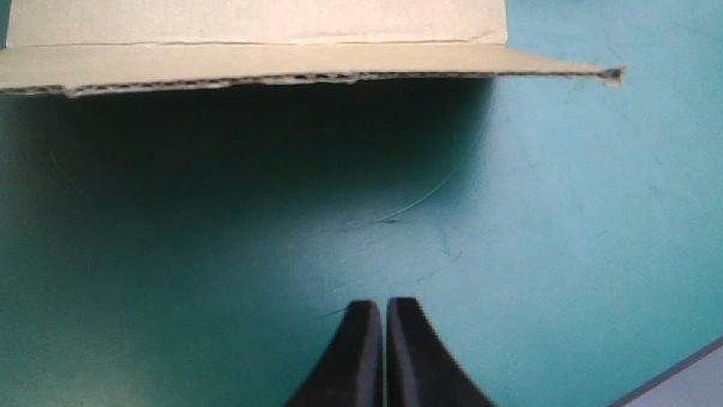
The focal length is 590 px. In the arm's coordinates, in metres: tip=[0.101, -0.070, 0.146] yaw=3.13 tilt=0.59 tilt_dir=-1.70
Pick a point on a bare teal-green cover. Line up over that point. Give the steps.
Bare teal-green cover: pixel (181, 291)
Spot straight below the gripper: (367, 336)
Offset right in the picture ≈ -0.060 m
Offset up in the picture ≈ 0.016 m
Picture right, in the arm's axes = (cos(yaw), sin(yaw)) = (cos(3.13), sin(3.13)) = (-1.000, 0.012)
Picture up, in the arm's axes = (-sin(yaw), cos(yaw)) = (-0.012, -1.000)
Move = offset right × picture right + offset up × picture up = -0.060 × (-1.000, 0.012) + 0.016 × (-0.012, -1.000) = (0.060, -0.017) m
Target = tip + move = (0.101, -0.070) + (0.060, -0.017) = (0.161, -0.087) m
Distance to move = √(0.060² + (-0.017)²) = 0.062 m
Lined up already (within 0.02 m)? 0.062 ≥ 0.02, so no
